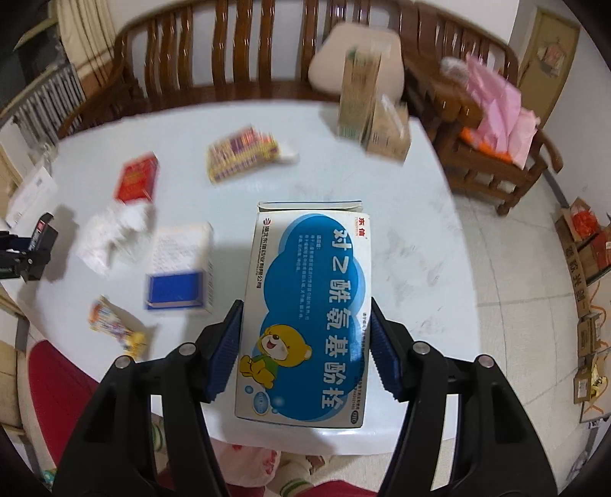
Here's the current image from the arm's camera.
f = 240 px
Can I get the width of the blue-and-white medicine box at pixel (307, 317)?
5.4cm
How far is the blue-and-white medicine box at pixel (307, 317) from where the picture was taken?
9.7cm
